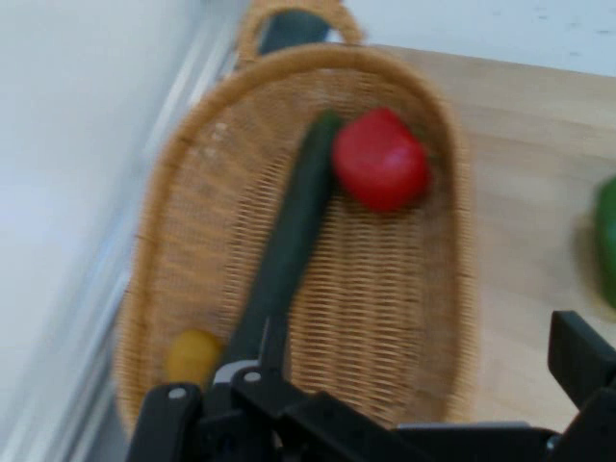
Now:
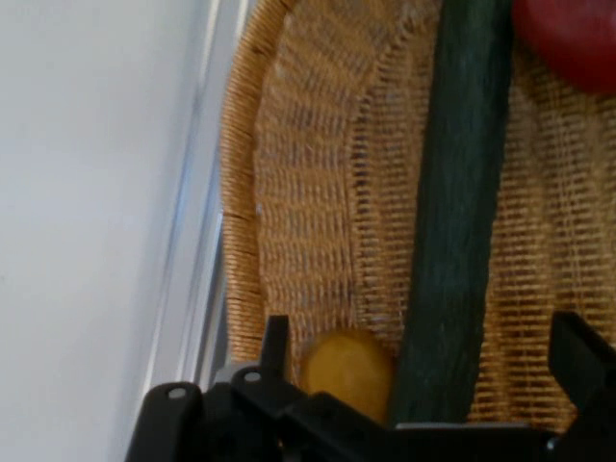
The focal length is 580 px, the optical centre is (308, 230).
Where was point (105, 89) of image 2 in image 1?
[74, 146]
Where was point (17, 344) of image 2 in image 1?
out of view
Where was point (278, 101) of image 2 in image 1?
[191, 175]
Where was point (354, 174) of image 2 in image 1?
[234, 236]
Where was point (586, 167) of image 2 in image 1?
[365, 256]
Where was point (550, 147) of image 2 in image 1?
[348, 240]
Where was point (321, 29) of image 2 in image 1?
[230, 138]
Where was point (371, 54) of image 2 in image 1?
[261, 162]
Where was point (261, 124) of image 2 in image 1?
[175, 186]
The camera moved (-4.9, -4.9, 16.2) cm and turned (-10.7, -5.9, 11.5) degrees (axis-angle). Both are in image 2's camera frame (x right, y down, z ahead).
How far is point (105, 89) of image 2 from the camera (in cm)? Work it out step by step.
In image 1: (74, 146)
Lens distortion: small
Corrected for the turn = (74, 146) rotated by (10.7, 5.9, -11.5) degrees = (111, 81)
Disparity in y = 81 − 89 = -8 px, too small to triangulate
Estimated depth ≈ 44.1 cm
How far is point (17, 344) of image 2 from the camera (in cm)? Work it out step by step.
In image 1: out of view, so can't triangulate
Estimated depth ≈ 40.4 cm
